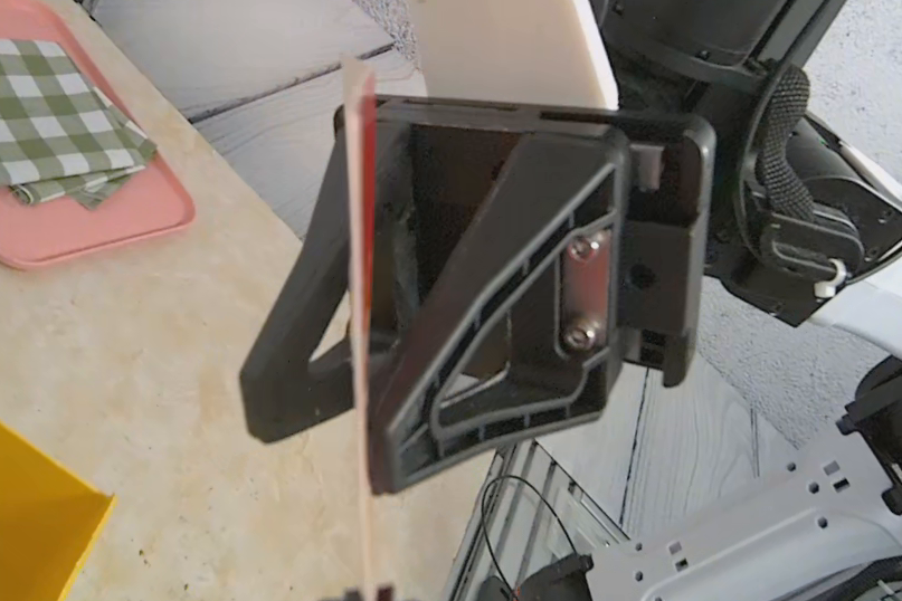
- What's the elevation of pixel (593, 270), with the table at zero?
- Measured up from the table, pixel (593, 270) is at 40 cm.
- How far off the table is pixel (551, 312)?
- Relative to the table, the height of pixel (551, 312) is 39 cm.
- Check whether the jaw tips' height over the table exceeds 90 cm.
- no
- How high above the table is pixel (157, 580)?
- Measured up from the table, pixel (157, 580) is at 0 cm.
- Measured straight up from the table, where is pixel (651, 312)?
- Measured up from the table, pixel (651, 312) is at 40 cm.
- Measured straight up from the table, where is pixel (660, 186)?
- Measured up from the table, pixel (660, 186) is at 42 cm.
